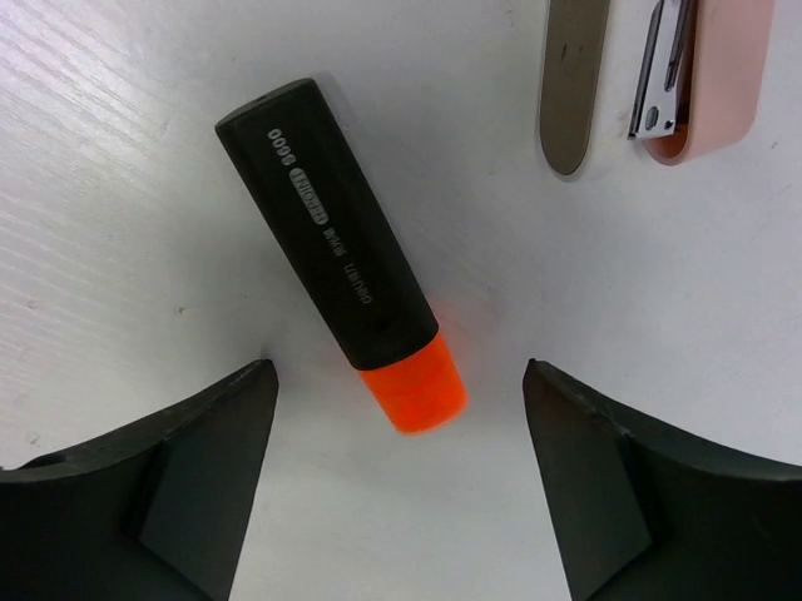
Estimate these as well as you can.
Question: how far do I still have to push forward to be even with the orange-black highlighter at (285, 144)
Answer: 0.4 inches more.

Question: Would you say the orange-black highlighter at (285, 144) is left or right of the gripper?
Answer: Should be left.

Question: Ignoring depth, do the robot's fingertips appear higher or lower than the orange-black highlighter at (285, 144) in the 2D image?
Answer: The robot's fingertips are lower in the 2D image.

